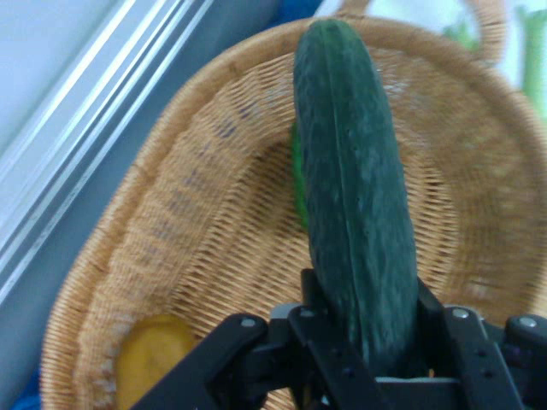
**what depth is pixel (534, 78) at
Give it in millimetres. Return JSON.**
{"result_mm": 368}

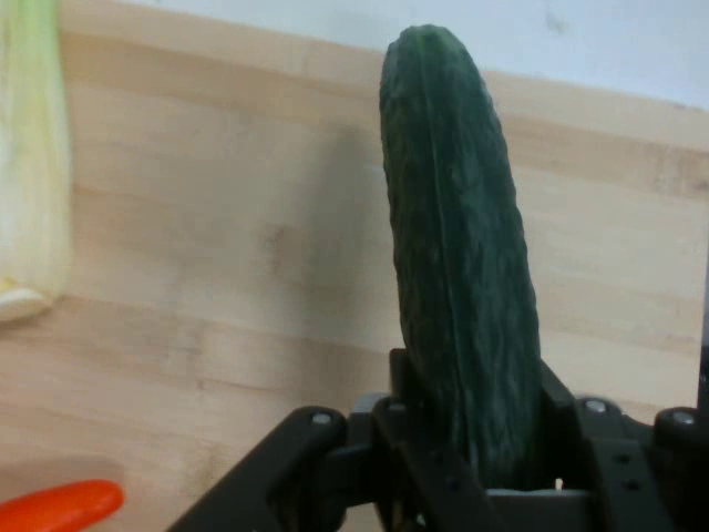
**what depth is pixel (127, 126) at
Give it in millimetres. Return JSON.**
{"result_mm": 275}

